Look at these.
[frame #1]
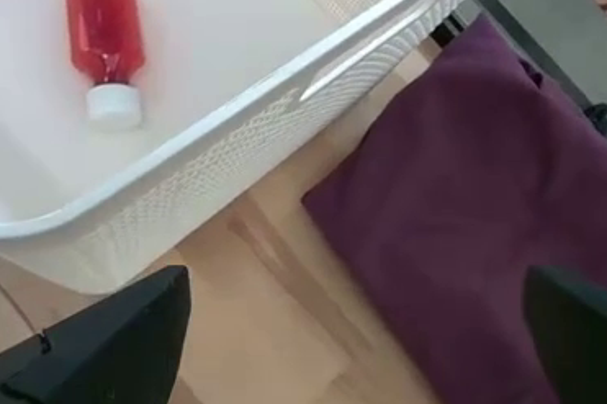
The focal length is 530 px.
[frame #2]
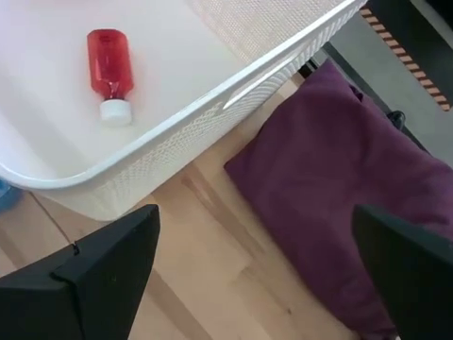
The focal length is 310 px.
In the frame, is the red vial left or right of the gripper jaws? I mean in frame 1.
Left
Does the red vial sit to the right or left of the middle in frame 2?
Left
